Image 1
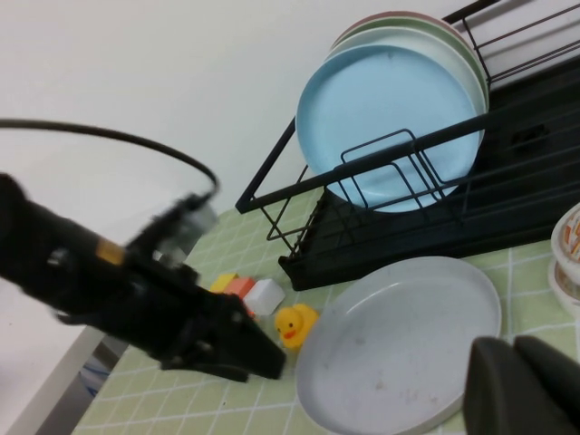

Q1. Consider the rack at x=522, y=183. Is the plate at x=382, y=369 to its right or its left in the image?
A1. left

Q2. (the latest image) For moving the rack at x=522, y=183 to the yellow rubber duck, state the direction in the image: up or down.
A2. down

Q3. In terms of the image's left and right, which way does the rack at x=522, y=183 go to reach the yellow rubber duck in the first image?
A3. left

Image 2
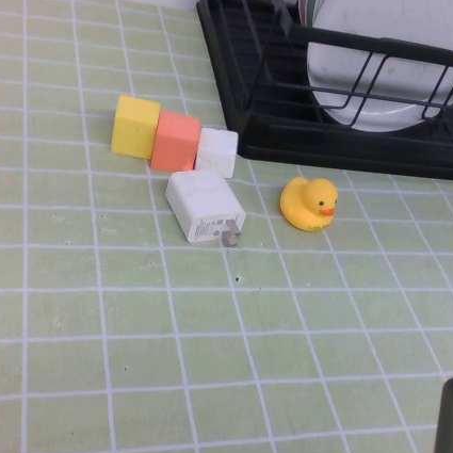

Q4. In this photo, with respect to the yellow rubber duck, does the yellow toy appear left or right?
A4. left

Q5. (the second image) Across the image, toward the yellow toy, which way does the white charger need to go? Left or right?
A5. left

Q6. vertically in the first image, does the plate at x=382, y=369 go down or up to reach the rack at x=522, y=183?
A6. up

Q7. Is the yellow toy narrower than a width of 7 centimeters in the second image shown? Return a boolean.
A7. true

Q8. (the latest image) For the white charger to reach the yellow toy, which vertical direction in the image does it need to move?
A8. up

